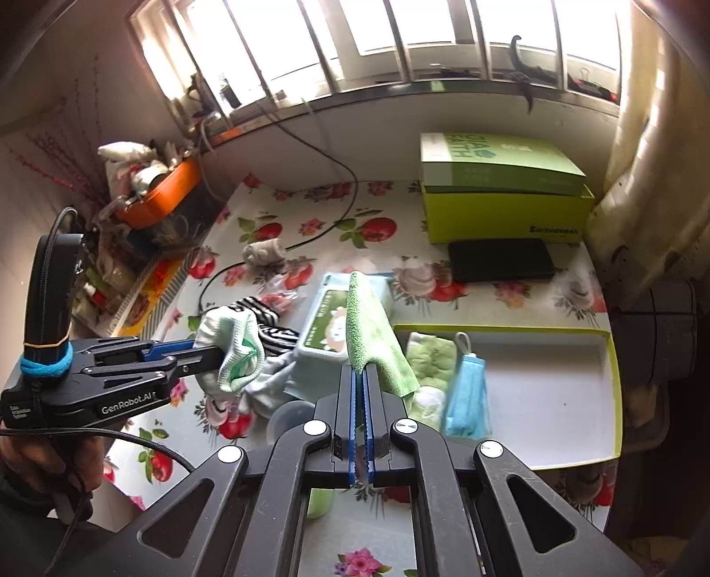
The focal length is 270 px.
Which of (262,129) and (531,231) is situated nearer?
(531,231)

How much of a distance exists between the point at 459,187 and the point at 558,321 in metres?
0.22

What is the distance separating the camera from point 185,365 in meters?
0.16

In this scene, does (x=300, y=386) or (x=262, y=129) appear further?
(x=262, y=129)

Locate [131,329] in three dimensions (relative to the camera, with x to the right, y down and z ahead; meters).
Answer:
(-0.585, 0.073, 0.538)

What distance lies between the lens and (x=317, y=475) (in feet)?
0.22

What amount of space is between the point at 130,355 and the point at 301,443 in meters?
0.18

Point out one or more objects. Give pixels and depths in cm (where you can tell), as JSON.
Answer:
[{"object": "blue face mask", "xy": [465, 391], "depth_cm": 24.2}, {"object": "clear cup", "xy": [288, 422]}, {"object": "bright green cloth", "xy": [372, 333], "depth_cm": 13.5}, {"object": "open yellow-green box", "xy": [554, 391], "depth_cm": 23.6}, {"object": "orange tray", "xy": [164, 195], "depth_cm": 50.2}, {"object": "green fluffy cloth", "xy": [427, 369], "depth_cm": 26.9}]

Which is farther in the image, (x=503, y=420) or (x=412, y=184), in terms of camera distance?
(x=412, y=184)

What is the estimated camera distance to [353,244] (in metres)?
0.47

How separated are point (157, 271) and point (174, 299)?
180 millimetres

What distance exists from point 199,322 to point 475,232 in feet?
1.67

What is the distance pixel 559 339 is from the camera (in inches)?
10.04

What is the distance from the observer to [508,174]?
287 millimetres

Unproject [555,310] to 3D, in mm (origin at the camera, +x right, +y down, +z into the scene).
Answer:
(268, 12, 294)

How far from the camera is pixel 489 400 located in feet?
0.85

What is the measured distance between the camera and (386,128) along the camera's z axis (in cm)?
43.6

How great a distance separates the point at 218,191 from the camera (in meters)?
0.65
